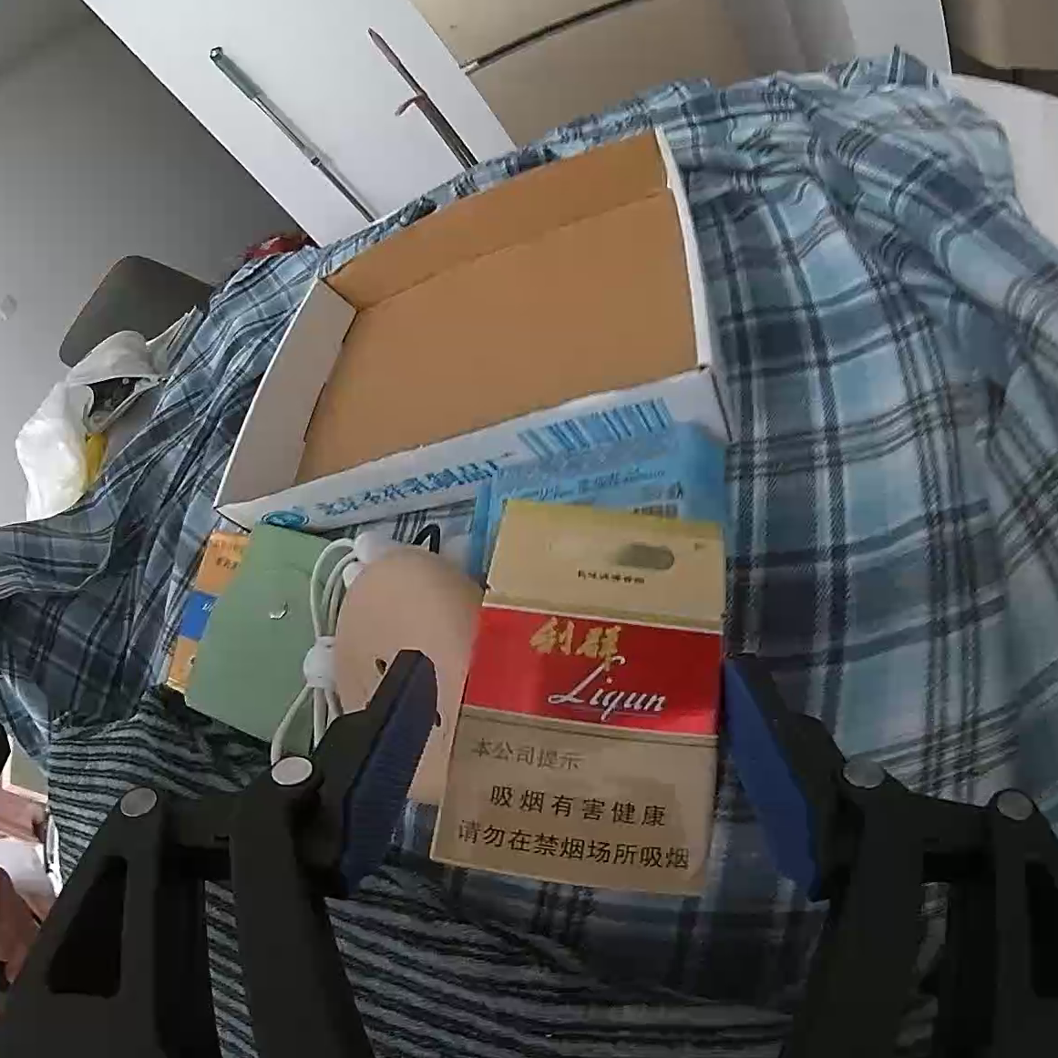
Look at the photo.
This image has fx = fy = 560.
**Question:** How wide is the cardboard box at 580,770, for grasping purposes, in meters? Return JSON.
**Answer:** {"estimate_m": 0.05}

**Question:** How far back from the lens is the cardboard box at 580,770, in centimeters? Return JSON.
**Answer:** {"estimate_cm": 10}

